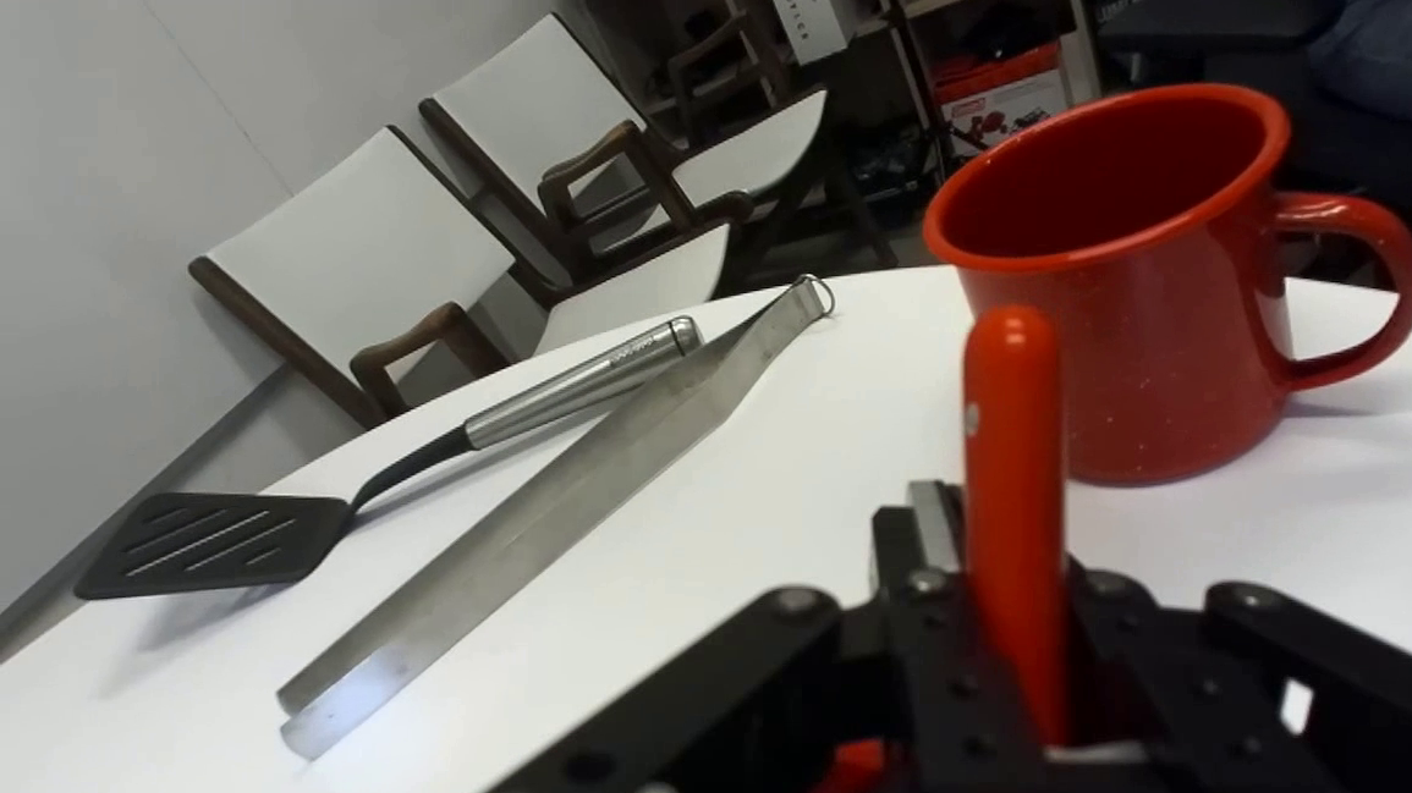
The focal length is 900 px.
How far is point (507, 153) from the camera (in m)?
1.886
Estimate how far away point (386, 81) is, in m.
1.761
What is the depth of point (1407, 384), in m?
0.238
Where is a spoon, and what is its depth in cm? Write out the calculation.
Position in the image: (1014, 488)
Endpoints: (966, 527), (1064, 526)
Size in pixels = sqrt((1064 - 966)^2 + (527 - 526)^2) = 98 px
True size: about 1.3 cm
Distance from the camera = focal length * true size / size in pixels = 900 * 1.3 / 98 = 11.9 cm
